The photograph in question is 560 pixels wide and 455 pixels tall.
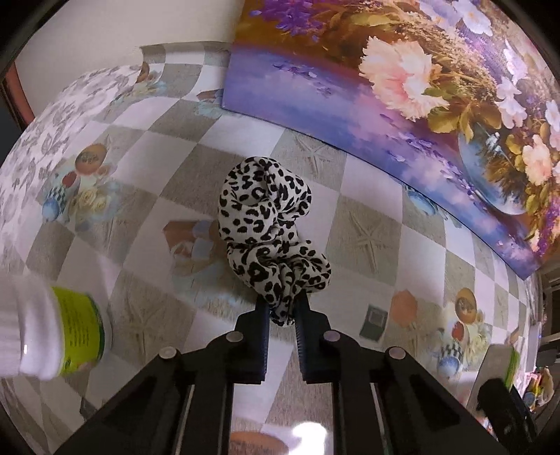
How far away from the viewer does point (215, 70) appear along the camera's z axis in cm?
19.4

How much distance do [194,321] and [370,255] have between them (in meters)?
0.137

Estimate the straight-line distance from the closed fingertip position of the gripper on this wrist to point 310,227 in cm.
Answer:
5.7

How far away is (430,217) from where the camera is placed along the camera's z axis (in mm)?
188

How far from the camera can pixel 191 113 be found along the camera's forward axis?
0.185 m

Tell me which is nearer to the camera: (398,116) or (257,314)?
(257,314)

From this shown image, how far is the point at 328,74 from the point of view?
13.9 cm

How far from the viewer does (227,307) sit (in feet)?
0.428

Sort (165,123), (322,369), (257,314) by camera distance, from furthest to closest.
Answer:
1. (165,123)
2. (257,314)
3. (322,369)

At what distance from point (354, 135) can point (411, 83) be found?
0.079m

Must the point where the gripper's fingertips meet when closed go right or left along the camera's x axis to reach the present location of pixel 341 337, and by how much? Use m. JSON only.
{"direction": "right", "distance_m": 0.023}

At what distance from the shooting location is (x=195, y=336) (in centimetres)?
12.0

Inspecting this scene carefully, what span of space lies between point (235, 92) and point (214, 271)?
0.559ft

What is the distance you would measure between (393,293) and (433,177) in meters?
0.131

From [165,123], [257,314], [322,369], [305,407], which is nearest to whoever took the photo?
[322,369]

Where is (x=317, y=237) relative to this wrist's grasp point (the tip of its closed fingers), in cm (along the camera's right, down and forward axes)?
(2.9, -3.7, 2.6)

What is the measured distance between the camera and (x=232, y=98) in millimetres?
177

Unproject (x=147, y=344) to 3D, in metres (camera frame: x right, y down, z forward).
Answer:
(-0.088, 0.070, 0.111)

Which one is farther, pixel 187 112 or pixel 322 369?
pixel 187 112

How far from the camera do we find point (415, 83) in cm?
11.7

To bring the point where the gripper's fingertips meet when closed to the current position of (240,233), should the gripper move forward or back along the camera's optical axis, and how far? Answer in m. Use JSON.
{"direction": "back", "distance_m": 0.031}

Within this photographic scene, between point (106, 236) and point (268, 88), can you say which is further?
point (268, 88)

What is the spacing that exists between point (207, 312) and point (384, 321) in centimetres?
12.9

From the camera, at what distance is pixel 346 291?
0.146 metres

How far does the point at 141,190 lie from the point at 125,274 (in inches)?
2.72

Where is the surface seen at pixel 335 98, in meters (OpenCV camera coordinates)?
(0.050, -0.125, 0.155)

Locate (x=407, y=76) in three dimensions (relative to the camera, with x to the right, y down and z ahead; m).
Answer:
(0.108, -0.138, 0.116)
